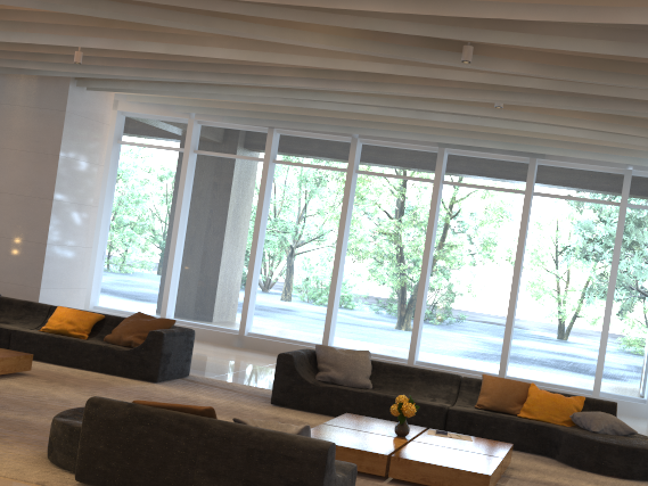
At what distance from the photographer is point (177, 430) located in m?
6.38

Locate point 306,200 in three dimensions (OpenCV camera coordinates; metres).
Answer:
(-0.27, -0.66, 16.00)

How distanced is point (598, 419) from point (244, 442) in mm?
4984

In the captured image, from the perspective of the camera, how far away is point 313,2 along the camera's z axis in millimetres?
7424

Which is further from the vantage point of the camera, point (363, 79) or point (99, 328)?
point (99, 328)

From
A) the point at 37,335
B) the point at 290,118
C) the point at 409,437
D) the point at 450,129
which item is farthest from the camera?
the point at 290,118

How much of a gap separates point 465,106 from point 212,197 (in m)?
6.10

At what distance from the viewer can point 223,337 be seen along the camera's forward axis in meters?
16.1

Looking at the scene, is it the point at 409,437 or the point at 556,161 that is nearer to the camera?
the point at 409,437

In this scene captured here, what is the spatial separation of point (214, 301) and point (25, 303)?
4.32m

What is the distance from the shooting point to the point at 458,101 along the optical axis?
11429 millimetres

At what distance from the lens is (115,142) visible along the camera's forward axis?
1687 cm

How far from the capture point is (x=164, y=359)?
11236 millimetres

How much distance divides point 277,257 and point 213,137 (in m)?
2.26

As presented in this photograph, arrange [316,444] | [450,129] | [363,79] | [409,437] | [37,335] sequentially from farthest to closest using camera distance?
[450,129]
[37,335]
[363,79]
[409,437]
[316,444]

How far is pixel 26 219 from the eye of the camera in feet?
47.2

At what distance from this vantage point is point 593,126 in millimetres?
11200

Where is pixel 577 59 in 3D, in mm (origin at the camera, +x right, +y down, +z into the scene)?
(2155, -1555, 8509)

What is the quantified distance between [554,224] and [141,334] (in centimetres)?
649

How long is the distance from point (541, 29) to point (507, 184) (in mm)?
7658

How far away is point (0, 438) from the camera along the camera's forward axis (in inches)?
299

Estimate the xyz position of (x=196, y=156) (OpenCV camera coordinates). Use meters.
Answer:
(-2.07, -1.41, 16.58)

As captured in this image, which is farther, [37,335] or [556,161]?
[556,161]
